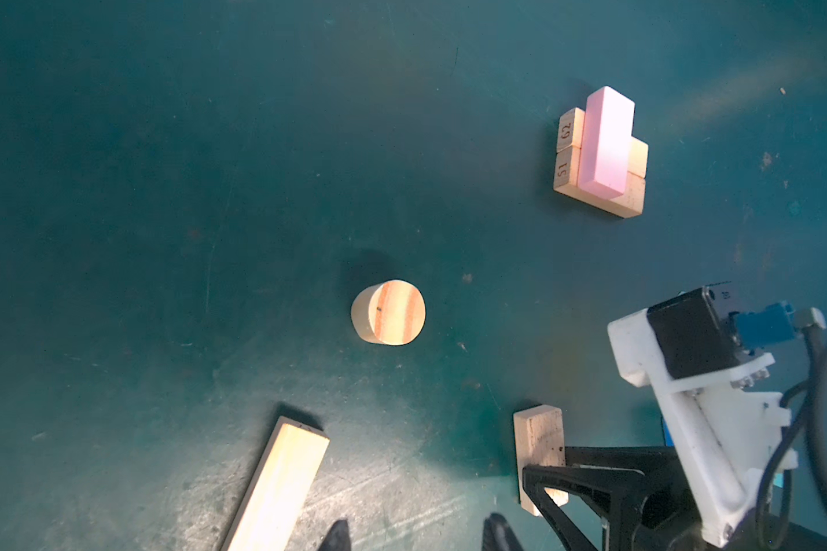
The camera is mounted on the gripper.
Lateral offset, tool tip to the pink bar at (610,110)? Round it. Answer: It's 13 cm right.
Is the tan cylinder less than 20 cm away from the gripper tips or not? Yes or no? Answer: yes
In gripper-forward terms, how far away is the pink bar from the tips? Round it. Answer: Around 21 cm forward.
